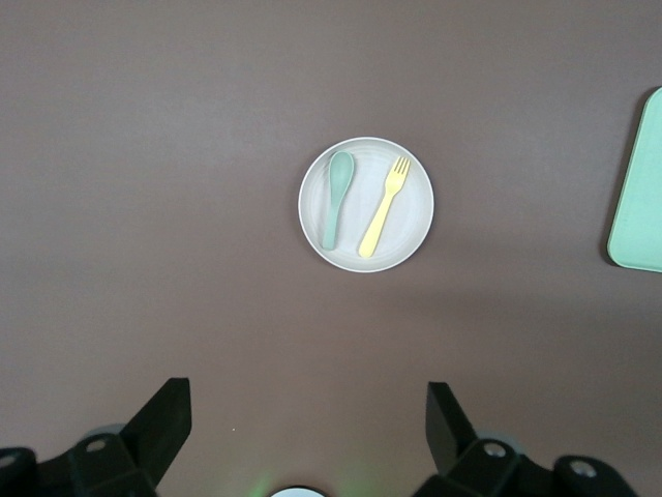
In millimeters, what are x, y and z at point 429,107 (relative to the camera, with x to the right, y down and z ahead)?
(140, -214, 586)

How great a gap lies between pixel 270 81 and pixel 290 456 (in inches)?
24.26

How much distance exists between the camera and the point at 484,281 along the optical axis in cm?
62.7

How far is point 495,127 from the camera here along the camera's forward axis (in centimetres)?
58.6

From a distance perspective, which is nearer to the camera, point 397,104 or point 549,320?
point 397,104

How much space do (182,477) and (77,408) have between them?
0.22 meters

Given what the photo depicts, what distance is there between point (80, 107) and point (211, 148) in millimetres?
210

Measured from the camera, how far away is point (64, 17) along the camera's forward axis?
58.4cm

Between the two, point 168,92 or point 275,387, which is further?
point 275,387

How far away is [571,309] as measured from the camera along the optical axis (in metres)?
0.63

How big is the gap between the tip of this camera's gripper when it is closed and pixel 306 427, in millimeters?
572

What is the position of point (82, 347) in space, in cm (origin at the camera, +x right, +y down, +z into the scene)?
(-42.9, 16.1, 67.7)

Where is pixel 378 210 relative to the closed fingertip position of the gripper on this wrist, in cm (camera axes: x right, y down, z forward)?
(7.7, -12.6, 44.6)

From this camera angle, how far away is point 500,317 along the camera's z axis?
635mm

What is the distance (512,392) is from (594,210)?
0.32 m

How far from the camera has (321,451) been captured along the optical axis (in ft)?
2.27

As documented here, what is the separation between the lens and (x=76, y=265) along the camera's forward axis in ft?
2.14

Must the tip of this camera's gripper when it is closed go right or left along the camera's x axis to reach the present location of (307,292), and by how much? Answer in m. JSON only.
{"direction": "left", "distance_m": 0.032}

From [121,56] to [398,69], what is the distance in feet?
1.35

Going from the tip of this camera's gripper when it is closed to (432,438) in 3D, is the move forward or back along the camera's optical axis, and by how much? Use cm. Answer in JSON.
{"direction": "back", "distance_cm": 2.4}

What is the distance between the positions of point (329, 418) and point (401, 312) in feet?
0.73

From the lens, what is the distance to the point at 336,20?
0.57 meters

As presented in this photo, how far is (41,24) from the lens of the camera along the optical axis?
0.59m

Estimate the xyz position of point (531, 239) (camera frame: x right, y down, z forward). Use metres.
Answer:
(0.302, -0.020, 0.612)

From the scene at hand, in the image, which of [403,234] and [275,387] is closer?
[403,234]
